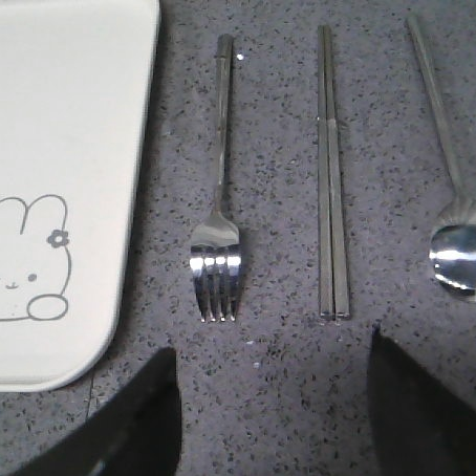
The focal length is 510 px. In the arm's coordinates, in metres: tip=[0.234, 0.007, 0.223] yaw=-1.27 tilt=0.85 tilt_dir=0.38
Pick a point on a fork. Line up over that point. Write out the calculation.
Fork: pixel (215, 240)
Where the gripper would land: (302, 443)
Gap right in the picture ≈ -0.036 m
Gap up in the picture ≈ 0.089 m
Picture right, in the arm's axes = (cos(yaw), sin(yaw)) = (cos(-1.27), sin(-1.27)) = (0.296, -0.955)
Picture up, in the arm's axes = (-sin(yaw), cos(yaw)) = (0.955, 0.296)
Move = gap right * picture right + gap up * picture up = -0.036 * (0.296, -0.955) + 0.089 * (0.955, 0.296) = (0.074, 0.061) m
Target = tip + move = (0.234, 0.007) + (0.074, 0.061) = (0.308, 0.068) m
Length of the move = sqrt(0.074^2 + 0.061^2) = 0.096 m
Lined up to begin with (within 0.02 m)? 0.096 >= 0.02, so no
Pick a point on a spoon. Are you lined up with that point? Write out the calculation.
Spoon: pixel (469, 256)
Where the gripper would land: (302, 443)
Gap right in the picture ≈ 0.081 m
Gap up in the picture ≈ 0.080 m
Picture right, in the arm's axes = (cos(yaw), sin(yaw)) = (cos(-1.27), sin(-1.27)) = (0.296, -0.955)
Picture up, in the arm's axes = (-sin(yaw), cos(yaw)) = (0.955, 0.296)
Move = gap right * picture right + gap up * picture up = 0.081 * (0.296, -0.955) + 0.080 * (0.955, 0.296) = (0.100, -0.054) m
Target = tip + move = (0.234, 0.007) + (0.100, -0.054) = (0.334, -0.047) m
Length of the move = sqrt(0.100^2 + (-0.054)^2) = 0.114 m
Lined up (within 0.02 m)? 0.114 >= 0.02, so no
